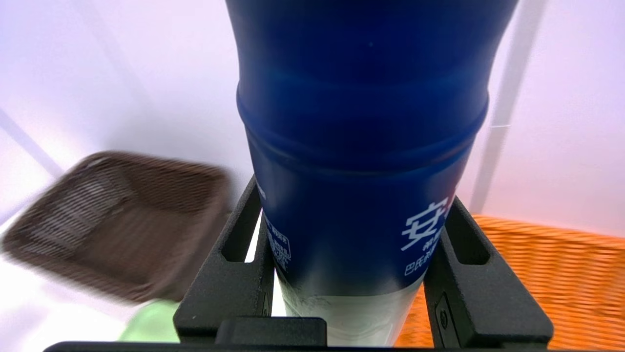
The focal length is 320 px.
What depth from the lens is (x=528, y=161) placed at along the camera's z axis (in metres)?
0.29

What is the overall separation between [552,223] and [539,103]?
0.15 m

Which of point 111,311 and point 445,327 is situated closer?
point 445,327

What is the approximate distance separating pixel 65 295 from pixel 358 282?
1.868 ft

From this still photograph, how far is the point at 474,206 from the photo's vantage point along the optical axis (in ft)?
1.14

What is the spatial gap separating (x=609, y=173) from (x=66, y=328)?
649mm

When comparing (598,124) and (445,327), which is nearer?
(445,327)

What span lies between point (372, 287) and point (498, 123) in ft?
0.84

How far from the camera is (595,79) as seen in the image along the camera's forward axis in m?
0.23

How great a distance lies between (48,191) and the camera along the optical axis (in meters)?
0.48

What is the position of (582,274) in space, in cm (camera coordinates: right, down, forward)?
(27.7, 9.9, 32.5)

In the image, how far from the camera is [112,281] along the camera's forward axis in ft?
1.15

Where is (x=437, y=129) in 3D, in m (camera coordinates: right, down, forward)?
(0.019, -0.008, 0.050)

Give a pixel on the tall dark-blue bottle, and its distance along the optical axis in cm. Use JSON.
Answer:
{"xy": [361, 147], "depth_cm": 5.0}

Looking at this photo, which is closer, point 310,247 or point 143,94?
point 310,247

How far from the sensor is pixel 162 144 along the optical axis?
468mm

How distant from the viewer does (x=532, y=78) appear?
241 millimetres

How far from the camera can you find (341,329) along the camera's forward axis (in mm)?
89
